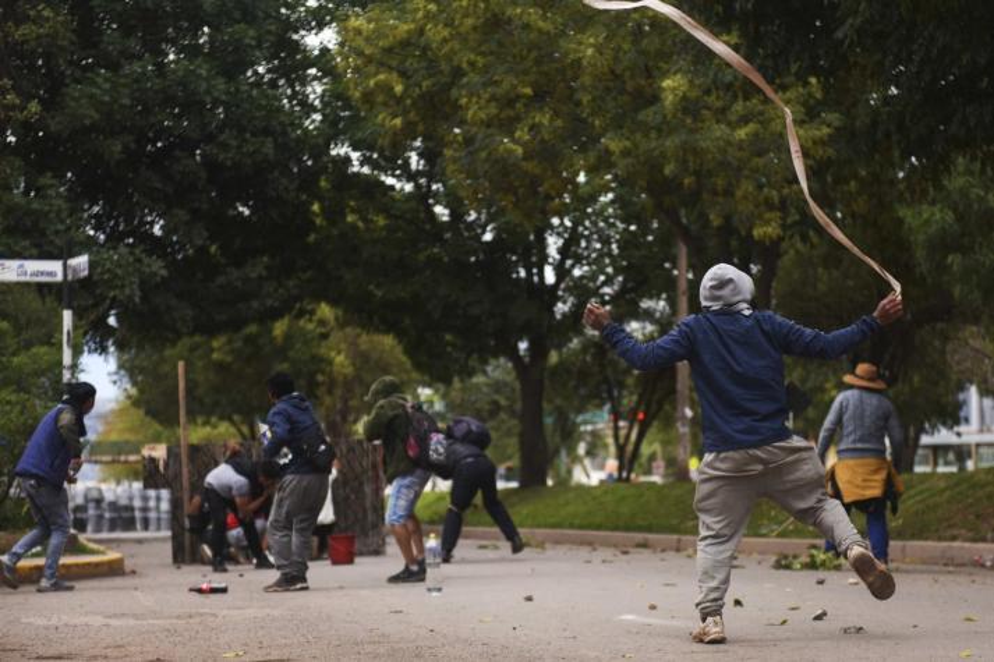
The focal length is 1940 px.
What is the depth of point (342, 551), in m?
19.969
